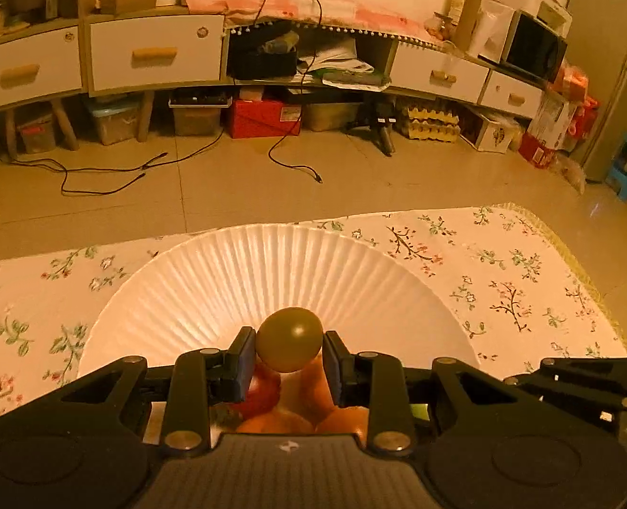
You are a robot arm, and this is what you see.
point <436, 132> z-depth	1.33 metres
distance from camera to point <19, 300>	0.18 metres
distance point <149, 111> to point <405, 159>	0.85 metres
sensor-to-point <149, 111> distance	0.91 metres
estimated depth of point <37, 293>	0.19 metres
